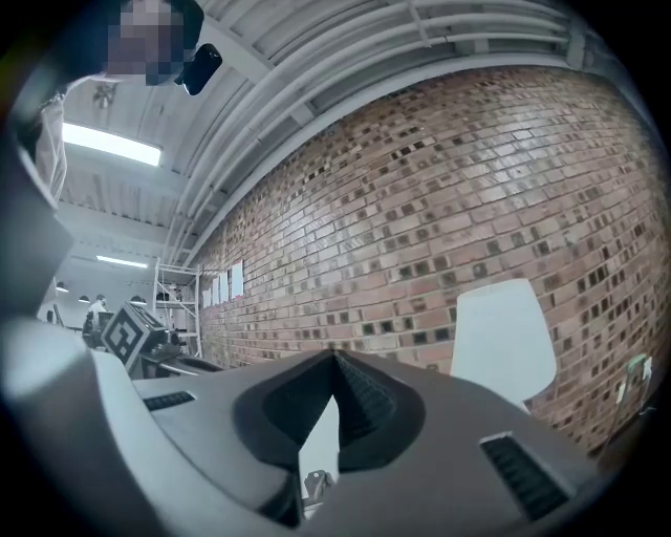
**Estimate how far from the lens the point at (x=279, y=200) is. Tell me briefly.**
Roughly 102 cm.

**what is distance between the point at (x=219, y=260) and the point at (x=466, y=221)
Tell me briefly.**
Roughly 195 cm in a straight line.

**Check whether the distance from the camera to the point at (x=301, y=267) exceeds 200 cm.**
no

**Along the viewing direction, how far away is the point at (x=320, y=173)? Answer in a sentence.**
The point at (x=320, y=173) sits about 85 cm away.

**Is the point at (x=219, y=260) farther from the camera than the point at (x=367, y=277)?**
yes

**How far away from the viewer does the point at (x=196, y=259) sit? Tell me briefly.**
About 210 cm from the camera.

